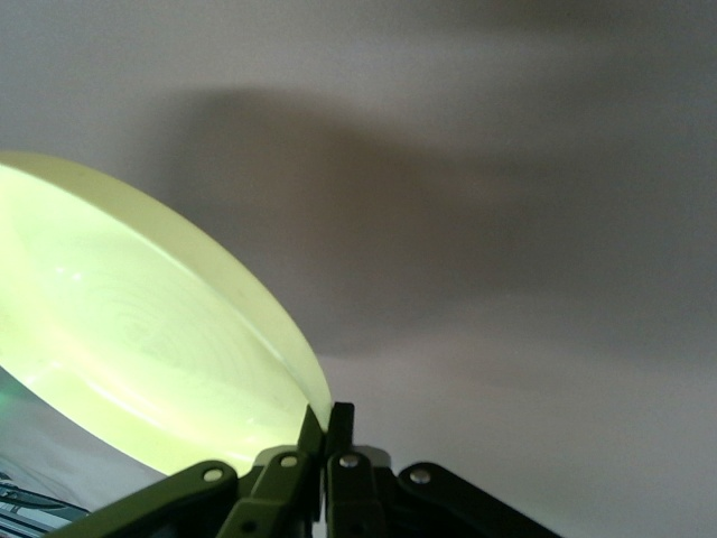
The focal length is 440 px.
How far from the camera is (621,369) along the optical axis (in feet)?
0.808

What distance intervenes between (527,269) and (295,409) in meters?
0.136

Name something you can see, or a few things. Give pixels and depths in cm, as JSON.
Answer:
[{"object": "yellow plate", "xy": [134, 325], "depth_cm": 17.6}]

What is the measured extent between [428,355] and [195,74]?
212mm

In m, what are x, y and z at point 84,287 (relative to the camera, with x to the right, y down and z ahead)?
(-0.108, 0.007, 0.168)

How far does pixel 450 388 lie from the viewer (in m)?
0.299

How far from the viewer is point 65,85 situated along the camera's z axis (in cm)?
24.0

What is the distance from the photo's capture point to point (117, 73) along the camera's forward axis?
0.740 feet

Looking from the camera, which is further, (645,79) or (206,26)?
(206,26)

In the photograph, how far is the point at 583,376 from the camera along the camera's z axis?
0.258 meters

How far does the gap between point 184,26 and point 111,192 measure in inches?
5.11

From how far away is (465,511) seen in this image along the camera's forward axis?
9.6cm

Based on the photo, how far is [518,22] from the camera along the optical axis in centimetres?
16.2

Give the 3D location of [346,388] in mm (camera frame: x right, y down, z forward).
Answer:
(-11, 91, 335)

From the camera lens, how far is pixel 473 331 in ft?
0.856

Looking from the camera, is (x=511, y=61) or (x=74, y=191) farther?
(x=511, y=61)

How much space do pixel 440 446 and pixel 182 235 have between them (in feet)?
0.981

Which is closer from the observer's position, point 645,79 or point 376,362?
point 645,79
